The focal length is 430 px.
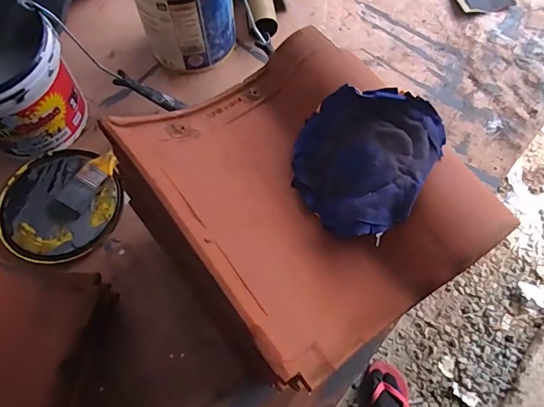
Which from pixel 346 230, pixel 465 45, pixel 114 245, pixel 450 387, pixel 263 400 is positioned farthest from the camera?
pixel 450 387

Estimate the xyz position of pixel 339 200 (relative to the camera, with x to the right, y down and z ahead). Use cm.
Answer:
(7.0, -0.3, 44.7)

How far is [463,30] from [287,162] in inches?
23.32

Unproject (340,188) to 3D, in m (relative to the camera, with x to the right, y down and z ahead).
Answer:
(0.072, -0.015, 0.453)

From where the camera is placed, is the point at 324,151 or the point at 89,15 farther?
the point at 89,15

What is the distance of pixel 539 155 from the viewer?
163.2 centimetres

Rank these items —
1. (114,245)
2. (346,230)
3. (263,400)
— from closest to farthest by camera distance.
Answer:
(346,230) < (263,400) < (114,245)

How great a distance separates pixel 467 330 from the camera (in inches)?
53.89

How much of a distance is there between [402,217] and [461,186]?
70 mm

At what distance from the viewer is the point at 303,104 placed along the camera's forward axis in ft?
1.63

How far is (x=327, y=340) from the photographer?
1.318 feet

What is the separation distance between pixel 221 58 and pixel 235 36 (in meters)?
0.06

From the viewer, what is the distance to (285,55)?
0.51 metres

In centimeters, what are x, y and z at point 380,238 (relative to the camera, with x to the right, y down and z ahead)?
(11.0, 3.6, 43.5)

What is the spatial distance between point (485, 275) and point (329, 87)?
4.017 feet

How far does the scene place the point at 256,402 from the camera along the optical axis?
0.58 m

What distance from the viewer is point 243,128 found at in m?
0.51

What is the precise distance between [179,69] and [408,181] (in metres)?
0.53

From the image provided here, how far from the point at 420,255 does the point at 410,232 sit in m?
0.03

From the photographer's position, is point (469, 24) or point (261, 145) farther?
point (469, 24)

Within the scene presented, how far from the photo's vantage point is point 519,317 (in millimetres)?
1370

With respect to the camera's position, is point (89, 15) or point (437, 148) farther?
point (89, 15)

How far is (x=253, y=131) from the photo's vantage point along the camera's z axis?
1.653 feet
